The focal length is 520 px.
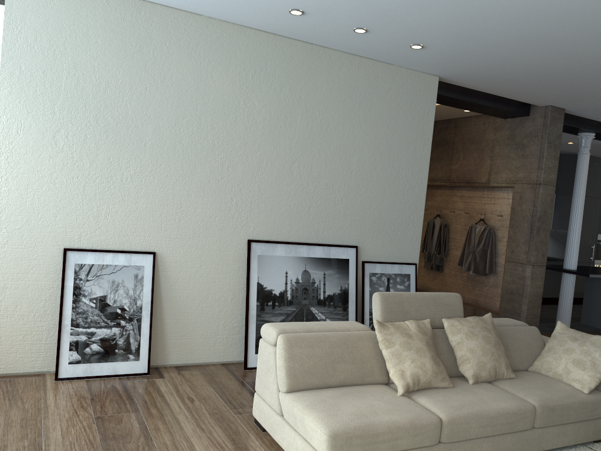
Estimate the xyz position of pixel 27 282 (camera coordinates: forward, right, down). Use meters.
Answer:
(3.94, -2.07, 0.43)

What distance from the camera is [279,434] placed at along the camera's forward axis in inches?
123

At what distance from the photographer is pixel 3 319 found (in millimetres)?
3889

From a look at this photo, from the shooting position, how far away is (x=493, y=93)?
19.8ft

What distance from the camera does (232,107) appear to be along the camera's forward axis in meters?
4.55

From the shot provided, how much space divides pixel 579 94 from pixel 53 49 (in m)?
5.25

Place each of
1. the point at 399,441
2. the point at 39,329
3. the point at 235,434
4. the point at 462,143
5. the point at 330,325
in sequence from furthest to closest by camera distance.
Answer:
1. the point at 462,143
2. the point at 39,329
3. the point at 330,325
4. the point at 235,434
5. the point at 399,441

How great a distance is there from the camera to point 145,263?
4.29 metres

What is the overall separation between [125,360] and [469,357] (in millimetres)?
2635

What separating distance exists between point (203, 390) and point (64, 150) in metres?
2.13

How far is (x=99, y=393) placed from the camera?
378cm

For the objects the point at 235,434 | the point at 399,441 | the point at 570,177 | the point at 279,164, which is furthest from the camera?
the point at 570,177

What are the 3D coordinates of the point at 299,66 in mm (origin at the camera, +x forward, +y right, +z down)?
(4802, -14, -1465)

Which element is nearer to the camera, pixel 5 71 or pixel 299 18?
pixel 5 71

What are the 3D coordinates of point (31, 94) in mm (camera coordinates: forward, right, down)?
(3847, -1989, -970)

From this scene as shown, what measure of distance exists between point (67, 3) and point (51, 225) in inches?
65.8

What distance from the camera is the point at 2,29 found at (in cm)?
889

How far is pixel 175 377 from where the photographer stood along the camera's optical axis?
13.9 ft

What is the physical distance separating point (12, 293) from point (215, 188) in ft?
5.80

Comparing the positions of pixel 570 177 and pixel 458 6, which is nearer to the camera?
pixel 458 6

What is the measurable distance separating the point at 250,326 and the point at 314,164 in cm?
163

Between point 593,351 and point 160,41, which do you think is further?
point 160,41

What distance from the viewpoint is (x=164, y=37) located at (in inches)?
167
